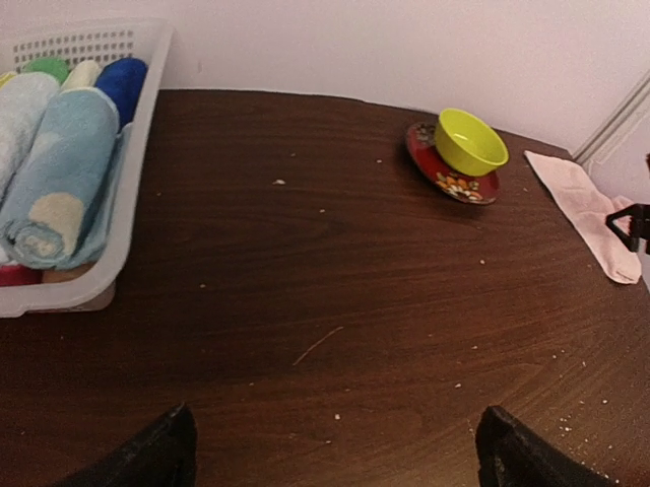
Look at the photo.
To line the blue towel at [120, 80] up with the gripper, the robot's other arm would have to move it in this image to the right.
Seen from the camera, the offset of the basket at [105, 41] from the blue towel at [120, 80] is 1.7 in left, 2.6 in up and 0.2 in forward.
